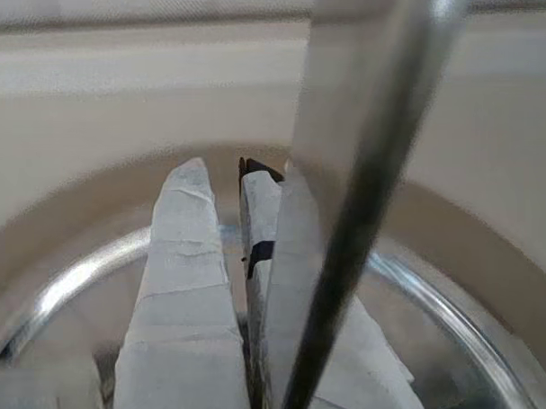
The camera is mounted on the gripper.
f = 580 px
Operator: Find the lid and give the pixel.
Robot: (510, 408)
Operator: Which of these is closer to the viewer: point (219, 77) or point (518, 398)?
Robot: Point (518, 398).
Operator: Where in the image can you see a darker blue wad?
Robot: Not in the image.
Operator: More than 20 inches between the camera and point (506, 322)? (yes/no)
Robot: No.
